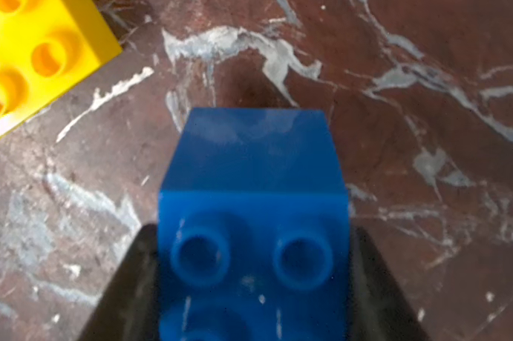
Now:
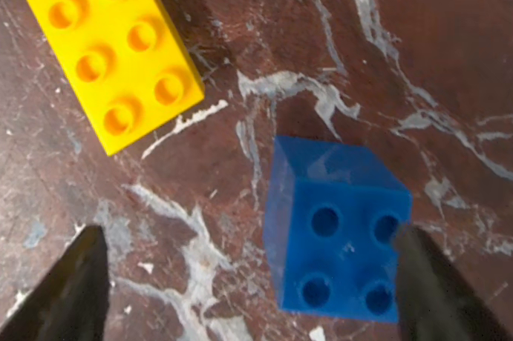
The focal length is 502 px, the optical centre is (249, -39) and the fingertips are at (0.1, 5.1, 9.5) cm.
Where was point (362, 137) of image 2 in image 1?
[327, 102]
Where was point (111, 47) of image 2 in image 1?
out of view
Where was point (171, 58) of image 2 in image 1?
[54, 18]
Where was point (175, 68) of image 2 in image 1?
[60, 31]
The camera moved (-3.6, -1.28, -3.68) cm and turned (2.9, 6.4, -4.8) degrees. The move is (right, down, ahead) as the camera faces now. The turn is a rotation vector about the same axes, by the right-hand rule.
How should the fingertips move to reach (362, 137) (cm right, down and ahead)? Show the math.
Match in image 1: (327, 102)
Lens distortion: small
Corrected for the turn = (327, 102) rotated by (-2.9, -6.4, 4.8) degrees = (258, 132)
Disparity in x = 258 - 362 = -104 px
Pixels from centre = 258 - 249 = 9 px
Depth = (focal length * move right - pixels from centre * move ahead) / disparity = (502 * (-3.6) - 9 * (-3.68)) / (-104) = (-1807.2 - (-33.12)) / (-104) = -1774.08 / (-104) = 17.1 cm
Right of the camera ≈ 3.9 cm
Down from the camera ≈ 5.6 cm
Offset = (right, down, depth) - fingertips = (3.9, 5.6, 17.1) - (0.1, 5.1, 9.5) = (3.8, 0.5, 7.6) cm
Would the fingertips close on that exact spot? no
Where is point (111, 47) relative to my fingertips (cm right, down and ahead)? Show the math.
Match in image 1: out of view, so can't triangulate
Depth by eye ≈ 14.6 cm
Right of the camera ≈ -4.0 cm
Down from the camera ≈ 2.3 cm
Offset = (right, down, depth) - fingertips = (-4.0, 2.3, 14.6) - (0.1, 5.1, 9.5) = (-4.1, -2.8, 5.1) cm
Would the fingertips close on that exact spot? no
